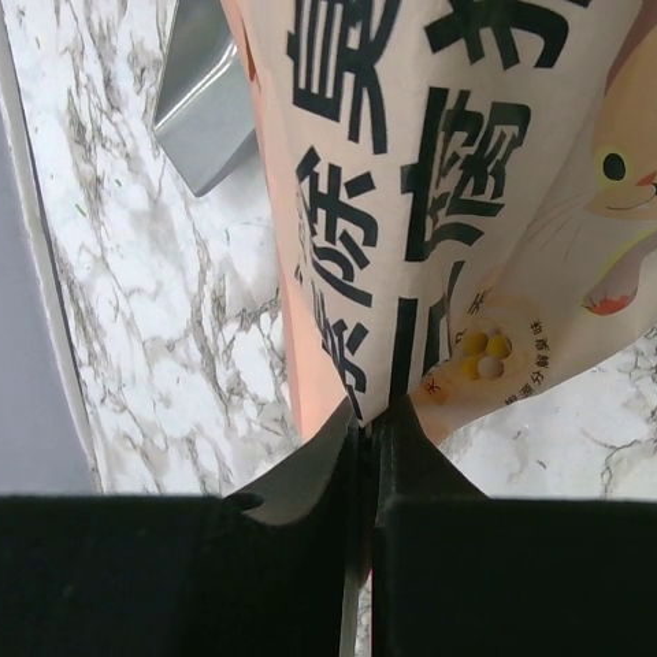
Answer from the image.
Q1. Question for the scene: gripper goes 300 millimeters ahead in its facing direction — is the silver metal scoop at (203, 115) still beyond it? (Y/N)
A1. N

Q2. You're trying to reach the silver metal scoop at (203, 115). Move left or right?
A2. Left

